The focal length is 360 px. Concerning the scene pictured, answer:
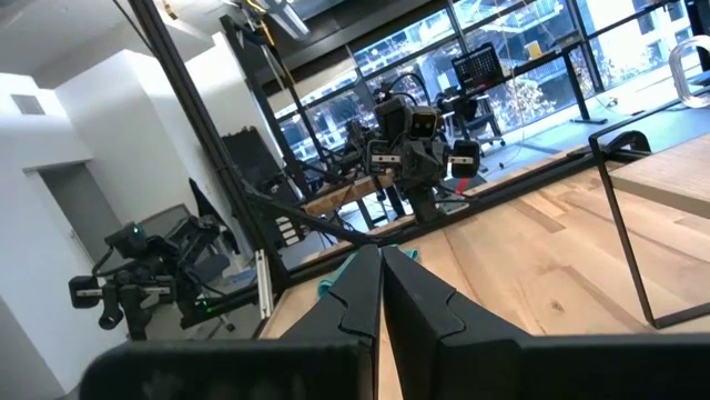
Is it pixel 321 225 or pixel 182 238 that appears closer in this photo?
pixel 321 225

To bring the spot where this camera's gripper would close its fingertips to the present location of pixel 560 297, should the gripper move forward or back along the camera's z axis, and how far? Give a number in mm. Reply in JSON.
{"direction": "forward", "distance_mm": 292}

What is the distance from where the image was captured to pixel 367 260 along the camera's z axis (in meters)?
0.09

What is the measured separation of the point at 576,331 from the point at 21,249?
3.89 meters

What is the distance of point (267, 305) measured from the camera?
73.2 centimetres

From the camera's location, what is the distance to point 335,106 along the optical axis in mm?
4155

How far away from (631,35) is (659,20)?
31.5cm

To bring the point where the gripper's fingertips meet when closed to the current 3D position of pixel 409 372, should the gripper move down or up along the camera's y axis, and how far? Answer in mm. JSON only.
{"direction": "down", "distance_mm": 19}

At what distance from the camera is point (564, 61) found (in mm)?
3989

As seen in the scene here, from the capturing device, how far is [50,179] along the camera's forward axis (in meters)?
3.41

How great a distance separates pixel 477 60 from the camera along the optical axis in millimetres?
3835

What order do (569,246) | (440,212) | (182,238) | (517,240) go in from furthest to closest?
1. (182,238)
2. (440,212)
3. (517,240)
4. (569,246)

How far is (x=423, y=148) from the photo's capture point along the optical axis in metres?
0.59

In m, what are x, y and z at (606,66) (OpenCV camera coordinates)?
(2.812, -1.474, 3.971)

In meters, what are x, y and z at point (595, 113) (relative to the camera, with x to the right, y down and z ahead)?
(2.721, -0.955, 4.026)

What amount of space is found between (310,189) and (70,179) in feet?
9.48

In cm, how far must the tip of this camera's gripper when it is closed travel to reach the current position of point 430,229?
67.6

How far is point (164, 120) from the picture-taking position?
12.007ft

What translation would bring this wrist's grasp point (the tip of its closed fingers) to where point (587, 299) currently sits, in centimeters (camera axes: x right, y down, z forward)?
(23.9, 8.9, 27.2)

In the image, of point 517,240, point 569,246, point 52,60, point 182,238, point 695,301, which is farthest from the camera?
point 52,60

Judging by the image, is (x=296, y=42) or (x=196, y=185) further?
(x=296, y=42)

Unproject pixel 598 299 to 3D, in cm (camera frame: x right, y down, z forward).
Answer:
(25.6, 10.5, 37.3)

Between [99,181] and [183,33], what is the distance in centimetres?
178.0

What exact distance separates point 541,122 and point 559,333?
4.36 metres

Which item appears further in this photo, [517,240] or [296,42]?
[296,42]

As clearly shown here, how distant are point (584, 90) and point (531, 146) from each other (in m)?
0.90

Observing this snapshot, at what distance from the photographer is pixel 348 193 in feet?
5.97
